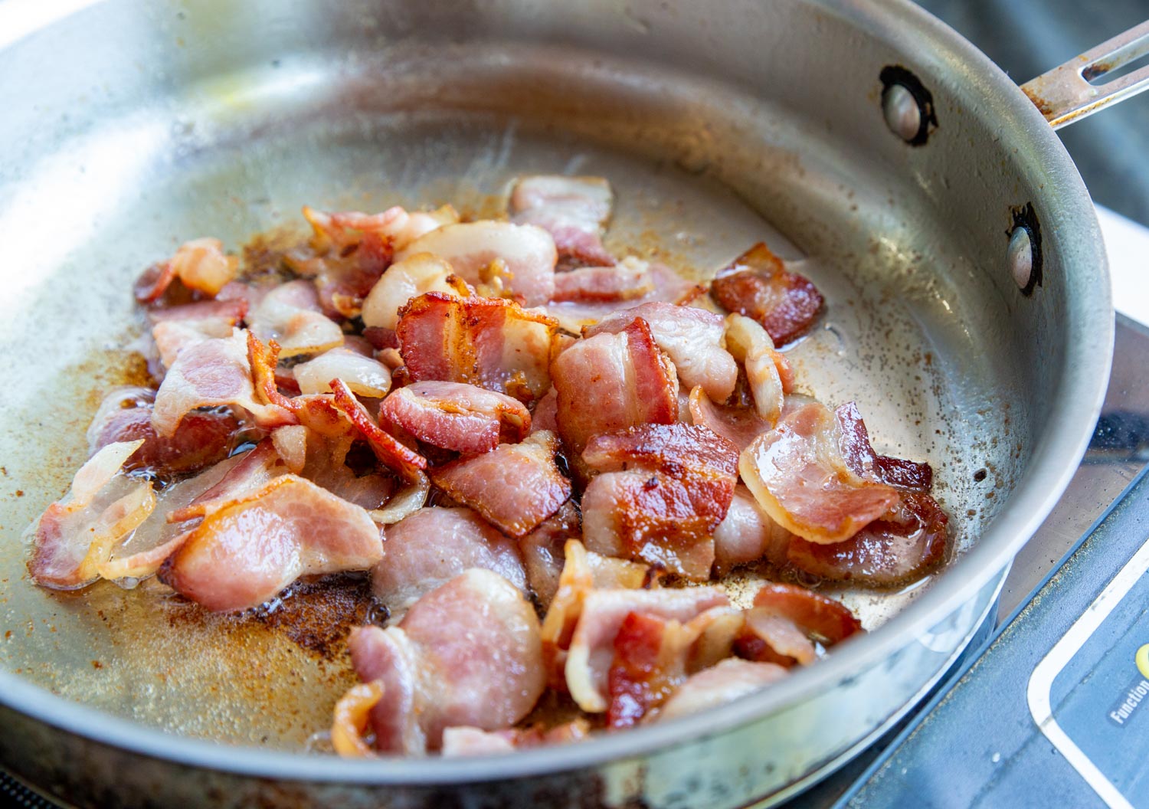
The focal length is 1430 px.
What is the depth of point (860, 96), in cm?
40.9
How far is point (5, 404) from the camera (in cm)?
36.6
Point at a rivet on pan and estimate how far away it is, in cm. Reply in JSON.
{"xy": [1024, 250], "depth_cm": 35.2}
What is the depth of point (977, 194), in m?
0.375
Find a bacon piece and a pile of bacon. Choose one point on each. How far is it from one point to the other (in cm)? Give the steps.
Bacon piece: at (270, 544), depth ≈ 31.5 cm
Pile of bacon: at (498, 466), depth ≈ 32.2 cm
Gap in the image plane ≈ 5.3 cm
Depth gap = 32.2 − 31.5 = 0.7 cm
Total distance = √(gap in the image plane² + depth gap²) = √(5.3² + 0.7²) = 5.3 cm
